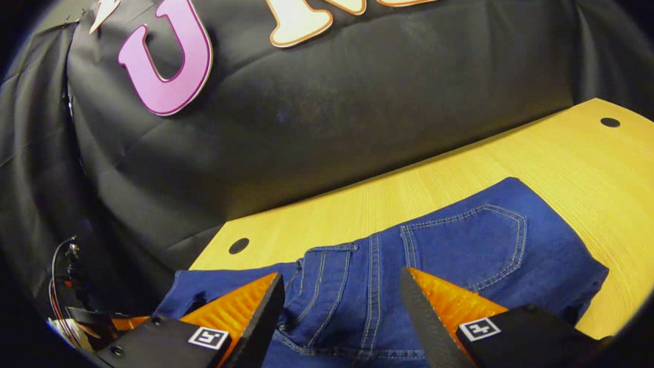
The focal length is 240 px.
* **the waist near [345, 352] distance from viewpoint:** 15 centimetres.
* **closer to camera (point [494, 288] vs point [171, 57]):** Point [494, 288].
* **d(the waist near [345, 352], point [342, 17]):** 50 centimetres.
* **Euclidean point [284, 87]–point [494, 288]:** 43 centimetres.
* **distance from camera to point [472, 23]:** 27 centimetres.
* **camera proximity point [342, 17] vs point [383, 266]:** Point [383, 266].
